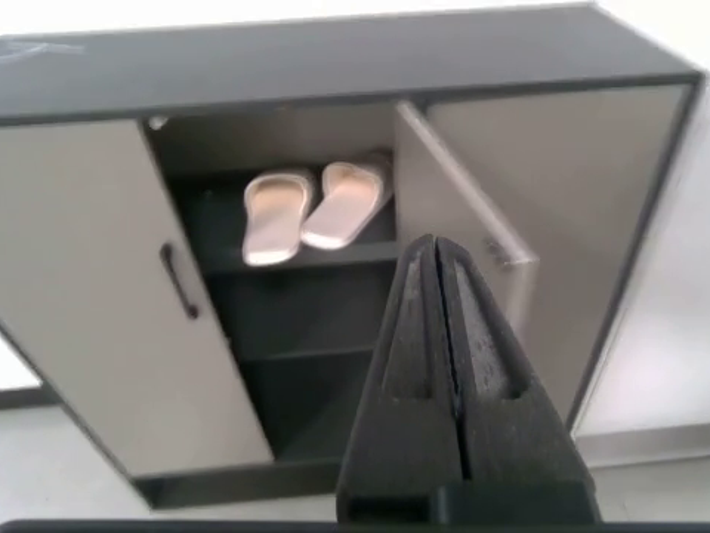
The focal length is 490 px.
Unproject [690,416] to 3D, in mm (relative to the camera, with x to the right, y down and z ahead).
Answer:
(562, 252, 760)

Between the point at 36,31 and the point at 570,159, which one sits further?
the point at 36,31

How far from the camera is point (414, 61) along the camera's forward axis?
1.396 feet

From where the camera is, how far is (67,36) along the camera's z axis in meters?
0.554

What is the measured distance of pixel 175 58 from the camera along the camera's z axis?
0.465 metres

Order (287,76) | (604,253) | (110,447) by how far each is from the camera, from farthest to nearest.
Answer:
(110,447)
(604,253)
(287,76)

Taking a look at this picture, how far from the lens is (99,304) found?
52.4cm

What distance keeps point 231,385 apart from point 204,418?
8.7 centimetres

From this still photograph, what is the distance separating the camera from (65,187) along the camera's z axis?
1.405 ft

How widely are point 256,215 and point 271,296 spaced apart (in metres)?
0.260

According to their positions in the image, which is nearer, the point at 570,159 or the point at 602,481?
the point at 570,159

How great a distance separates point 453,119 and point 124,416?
56.6 centimetres

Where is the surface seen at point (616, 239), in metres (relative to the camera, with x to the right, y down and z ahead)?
(0.278, -0.029, 0.494)

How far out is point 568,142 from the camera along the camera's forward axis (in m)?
0.417

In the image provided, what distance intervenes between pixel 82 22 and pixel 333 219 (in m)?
0.371

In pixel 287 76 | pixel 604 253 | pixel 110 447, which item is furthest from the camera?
pixel 110 447

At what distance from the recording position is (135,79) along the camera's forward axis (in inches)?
16.86

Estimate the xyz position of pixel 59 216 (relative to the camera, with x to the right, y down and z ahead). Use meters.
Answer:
(-0.259, -0.043, 0.450)

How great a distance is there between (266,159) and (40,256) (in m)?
0.311

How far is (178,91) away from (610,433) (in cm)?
87.4

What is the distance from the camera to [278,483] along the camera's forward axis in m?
0.869

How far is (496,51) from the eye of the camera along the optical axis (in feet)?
1.438

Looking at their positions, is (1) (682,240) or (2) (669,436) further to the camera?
(2) (669,436)
